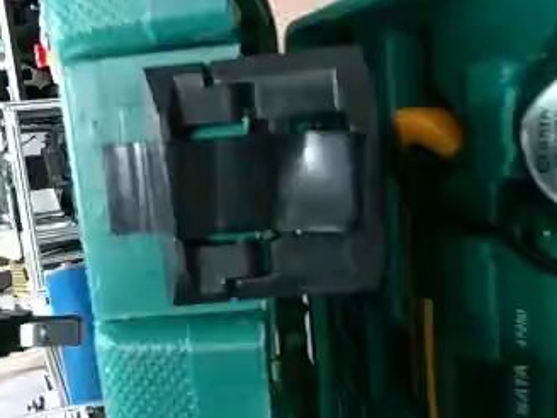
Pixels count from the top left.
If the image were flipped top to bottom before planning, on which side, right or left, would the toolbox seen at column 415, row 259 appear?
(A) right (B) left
(A) right
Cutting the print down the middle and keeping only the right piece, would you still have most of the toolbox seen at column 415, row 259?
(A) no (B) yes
(B) yes
